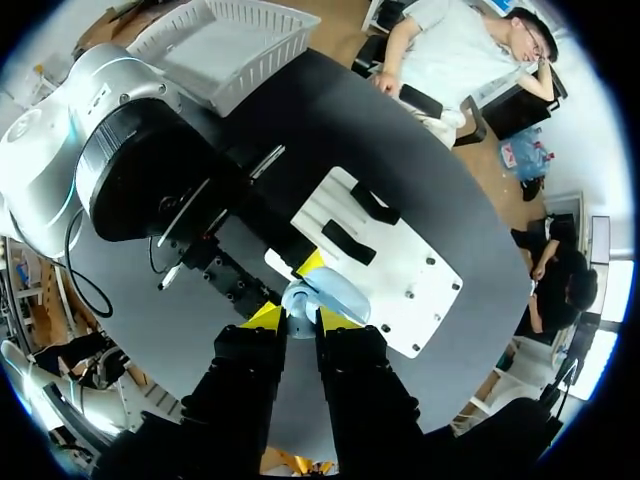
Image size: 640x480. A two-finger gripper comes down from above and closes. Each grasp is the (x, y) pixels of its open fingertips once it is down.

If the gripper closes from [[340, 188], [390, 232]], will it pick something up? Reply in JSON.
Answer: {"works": true}

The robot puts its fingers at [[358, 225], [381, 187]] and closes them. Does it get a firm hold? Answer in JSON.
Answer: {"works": true}

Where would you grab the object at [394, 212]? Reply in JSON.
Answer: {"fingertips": [[361, 218], [378, 194]]}

